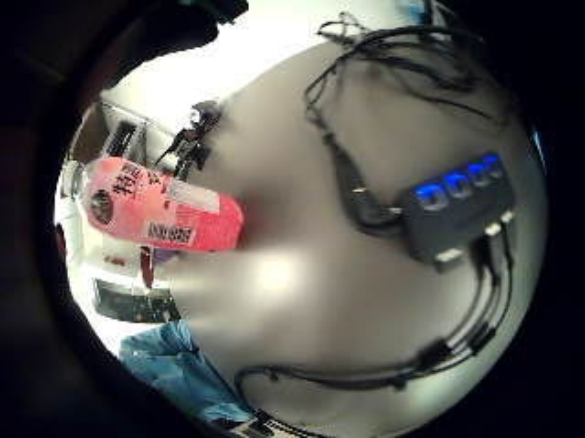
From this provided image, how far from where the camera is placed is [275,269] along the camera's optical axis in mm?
106

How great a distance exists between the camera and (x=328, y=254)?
3.50 inches

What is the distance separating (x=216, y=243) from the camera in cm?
11.4

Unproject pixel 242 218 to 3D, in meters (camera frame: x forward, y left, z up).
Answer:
(0.133, 0.055, -0.007)

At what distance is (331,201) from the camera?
97mm

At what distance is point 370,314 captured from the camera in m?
0.066

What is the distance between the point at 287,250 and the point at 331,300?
0.047 meters

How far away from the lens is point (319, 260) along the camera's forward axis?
9.1 cm

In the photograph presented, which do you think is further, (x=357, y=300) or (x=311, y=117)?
(x=311, y=117)

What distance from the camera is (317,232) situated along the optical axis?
9.6 cm

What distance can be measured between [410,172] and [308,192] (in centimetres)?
7.4

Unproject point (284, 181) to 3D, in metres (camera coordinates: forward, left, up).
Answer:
(0.119, 0.011, 0.026)

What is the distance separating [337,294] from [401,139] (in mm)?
118

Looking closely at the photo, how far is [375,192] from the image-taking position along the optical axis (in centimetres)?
8.2

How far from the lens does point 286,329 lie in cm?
8.7

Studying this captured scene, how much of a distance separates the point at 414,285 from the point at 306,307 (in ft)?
0.240

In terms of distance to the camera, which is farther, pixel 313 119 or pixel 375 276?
pixel 313 119

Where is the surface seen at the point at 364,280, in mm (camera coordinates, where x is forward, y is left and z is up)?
(74, -42, -43)

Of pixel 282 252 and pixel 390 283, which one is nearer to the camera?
pixel 390 283
